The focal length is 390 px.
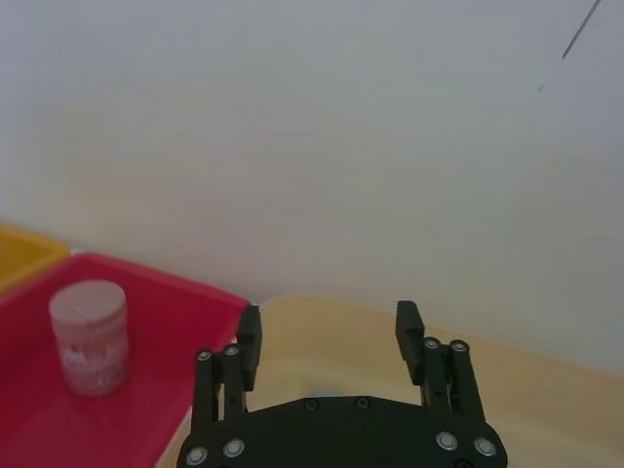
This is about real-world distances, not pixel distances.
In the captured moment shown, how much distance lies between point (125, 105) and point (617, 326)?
0.51m

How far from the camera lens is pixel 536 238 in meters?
0.34

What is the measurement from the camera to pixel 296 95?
332 millimetres

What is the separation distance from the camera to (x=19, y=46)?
1.216ft

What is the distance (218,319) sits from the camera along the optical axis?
13.31 inches

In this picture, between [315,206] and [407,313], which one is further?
[315,206]

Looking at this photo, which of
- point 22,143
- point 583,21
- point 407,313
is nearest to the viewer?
point 407,313

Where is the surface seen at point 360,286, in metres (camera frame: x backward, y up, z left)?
(-0.401, -0.054, -0.053)

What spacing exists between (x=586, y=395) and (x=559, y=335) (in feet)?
0.24

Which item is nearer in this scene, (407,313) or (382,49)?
(407,313)

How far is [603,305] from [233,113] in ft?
1.26

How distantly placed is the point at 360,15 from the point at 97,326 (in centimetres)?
30.4

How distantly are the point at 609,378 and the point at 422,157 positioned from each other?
0.765 ft

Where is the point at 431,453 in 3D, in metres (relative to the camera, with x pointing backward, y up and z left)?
(-0.096, -0.056, -0.031)

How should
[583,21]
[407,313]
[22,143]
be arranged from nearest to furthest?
[407,313], [583,21], [22,143]

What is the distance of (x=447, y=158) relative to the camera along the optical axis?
1.077ft

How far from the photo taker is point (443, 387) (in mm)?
134

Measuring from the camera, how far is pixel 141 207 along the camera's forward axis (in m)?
0.42

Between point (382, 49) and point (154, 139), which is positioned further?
point (154, 139)

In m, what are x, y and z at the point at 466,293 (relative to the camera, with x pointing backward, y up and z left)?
(-0.379, -0.059, -0.156)

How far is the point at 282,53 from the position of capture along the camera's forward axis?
320 millimetres

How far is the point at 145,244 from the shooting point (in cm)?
44.4

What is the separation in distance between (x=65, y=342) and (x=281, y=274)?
0.687ft
